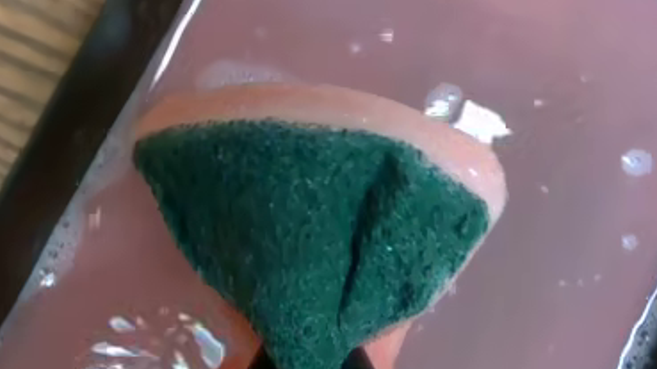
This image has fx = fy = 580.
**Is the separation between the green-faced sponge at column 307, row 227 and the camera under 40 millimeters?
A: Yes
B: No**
B: No

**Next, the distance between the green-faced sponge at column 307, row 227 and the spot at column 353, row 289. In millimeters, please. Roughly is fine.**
11 millimeters.

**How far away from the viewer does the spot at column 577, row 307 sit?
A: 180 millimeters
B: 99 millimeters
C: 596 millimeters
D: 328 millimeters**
A: 180 millimeters

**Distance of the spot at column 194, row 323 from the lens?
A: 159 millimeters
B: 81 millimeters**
A: 159 millimeters

